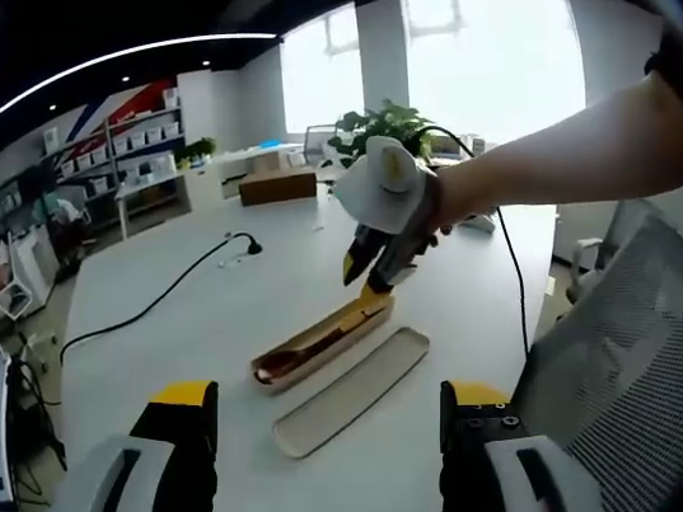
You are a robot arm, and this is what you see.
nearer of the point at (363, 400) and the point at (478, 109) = the point at (363, 400)
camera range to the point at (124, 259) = 2 feet
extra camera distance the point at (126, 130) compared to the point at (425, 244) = 11 feet
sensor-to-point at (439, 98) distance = 7 feet
